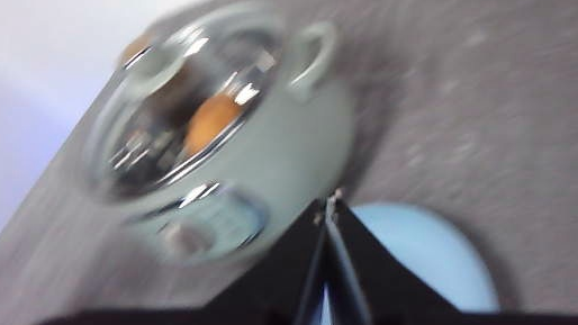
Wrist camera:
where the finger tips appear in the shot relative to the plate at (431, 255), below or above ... Above
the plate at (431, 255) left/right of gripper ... Right
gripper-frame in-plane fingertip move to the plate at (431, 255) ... Right 7.6 centimetres; down 15.7 centimetres
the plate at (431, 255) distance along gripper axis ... 19.1 centimetres
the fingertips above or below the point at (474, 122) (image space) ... Below
